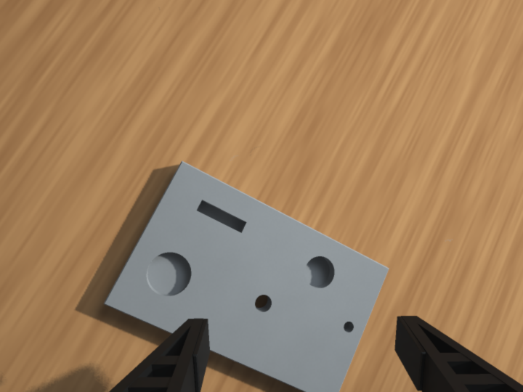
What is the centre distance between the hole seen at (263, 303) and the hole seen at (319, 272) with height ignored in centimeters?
3
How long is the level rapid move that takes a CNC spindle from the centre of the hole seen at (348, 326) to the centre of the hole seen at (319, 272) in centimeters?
3
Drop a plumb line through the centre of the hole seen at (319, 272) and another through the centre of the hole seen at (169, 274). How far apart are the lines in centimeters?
7
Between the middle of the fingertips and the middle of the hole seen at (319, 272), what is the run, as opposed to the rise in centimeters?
3
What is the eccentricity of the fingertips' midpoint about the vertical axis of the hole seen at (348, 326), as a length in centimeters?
4
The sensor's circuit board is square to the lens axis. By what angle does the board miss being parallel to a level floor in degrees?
13
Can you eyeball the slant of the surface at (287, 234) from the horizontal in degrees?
0
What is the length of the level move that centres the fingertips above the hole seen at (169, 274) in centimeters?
4
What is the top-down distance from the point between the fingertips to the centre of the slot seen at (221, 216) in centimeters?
4
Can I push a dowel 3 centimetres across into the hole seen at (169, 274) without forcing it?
No
